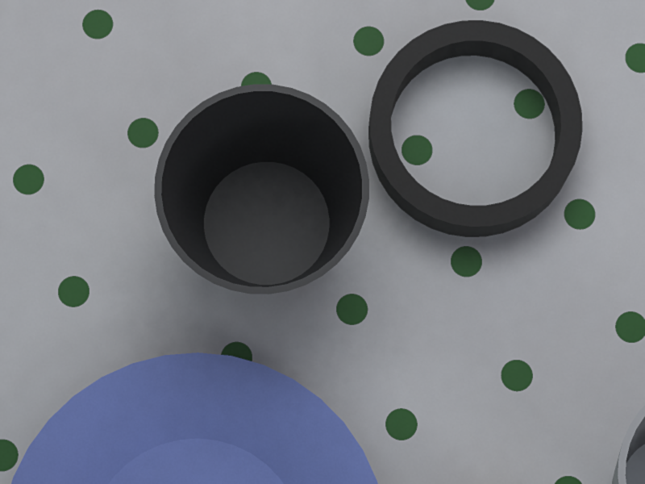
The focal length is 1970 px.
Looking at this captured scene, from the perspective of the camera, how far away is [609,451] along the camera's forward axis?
87.5 cm

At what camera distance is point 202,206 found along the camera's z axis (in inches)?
34.90

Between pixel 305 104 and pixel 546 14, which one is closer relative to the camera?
pixel 305 104

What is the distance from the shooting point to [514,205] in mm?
872

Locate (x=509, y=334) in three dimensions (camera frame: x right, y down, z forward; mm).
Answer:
(84, 41, 885)

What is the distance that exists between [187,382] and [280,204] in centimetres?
9.2

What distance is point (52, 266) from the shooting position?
891 millimetres

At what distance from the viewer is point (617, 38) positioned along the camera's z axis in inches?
35.89

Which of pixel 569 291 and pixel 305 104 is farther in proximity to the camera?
pixel 569 291

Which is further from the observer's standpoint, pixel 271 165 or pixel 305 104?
pixel 271 165

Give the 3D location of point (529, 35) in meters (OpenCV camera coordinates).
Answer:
(0.093, -0.093, 0.887)

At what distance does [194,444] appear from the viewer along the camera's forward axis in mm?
872

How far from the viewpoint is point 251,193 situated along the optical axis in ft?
2.93

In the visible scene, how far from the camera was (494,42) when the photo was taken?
2.908 feet

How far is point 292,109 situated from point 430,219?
85 mm

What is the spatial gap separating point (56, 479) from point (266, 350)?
0.358 ft

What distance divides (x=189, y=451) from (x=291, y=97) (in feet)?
0.54
